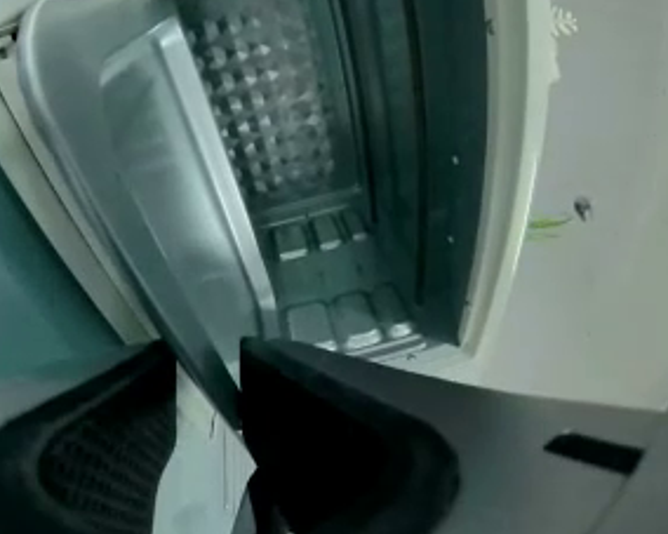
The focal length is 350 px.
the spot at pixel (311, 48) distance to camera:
33.5 centimeters.
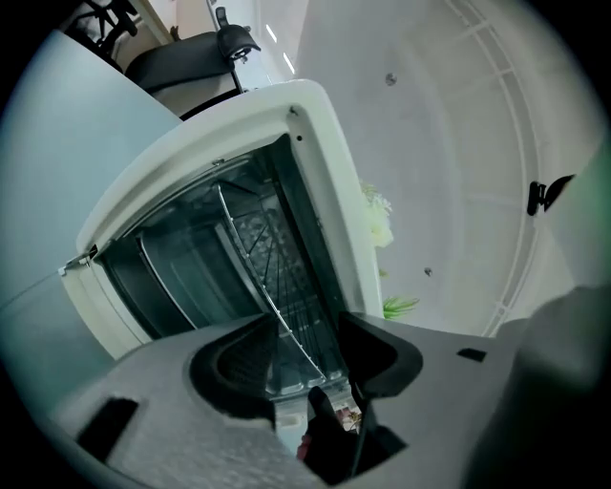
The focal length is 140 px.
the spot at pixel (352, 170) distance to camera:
7.0 centimeters.
